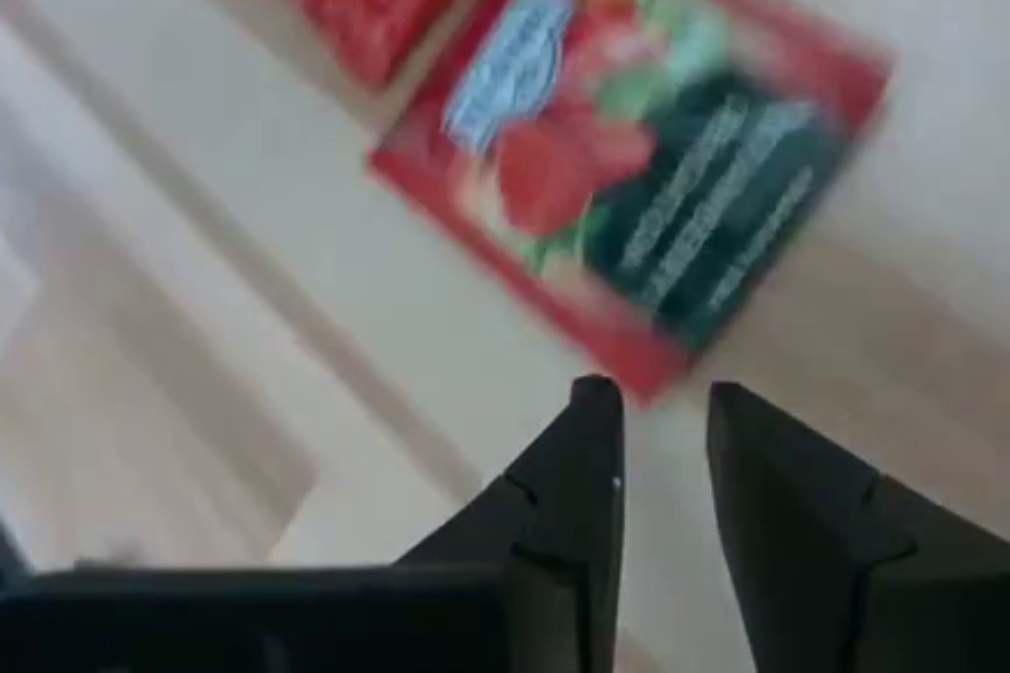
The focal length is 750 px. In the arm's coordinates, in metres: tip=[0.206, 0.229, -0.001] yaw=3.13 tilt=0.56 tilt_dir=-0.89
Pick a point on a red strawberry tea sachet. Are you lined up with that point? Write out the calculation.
Red strawberry tea sachet: at (620, 138)
Spot straight below the gripper: (691, 397)
Offset right in the picture ≈ -0.013 m
Offset up in the picture ≈ 0.044 m
Picture right, in the arm's axes = (cos(yaw), sin(yaw)) = (cos(3.13), sin(3.13)) = (-1.000, 0.012)
Picture up, in the arm's axes = (-sin(yaw), cos(yaw)) = (-0.012, -1.000)
Move = offset right × picture right + offset up × picture up = -0.013 × (-1.000, 0.012) + 0.044 × (-0.012, -1.000) = (0.012, -0.044) m
Goal = tip + move = (0.206, 0.229) + (0.012, -0.044) = (0.218, 0.185) m
Length of the move = √(0.012² + (-0.044)²) = 0.046 m
Lined up (within 0.02 m)? 0.046 ≥ 0.02, so no
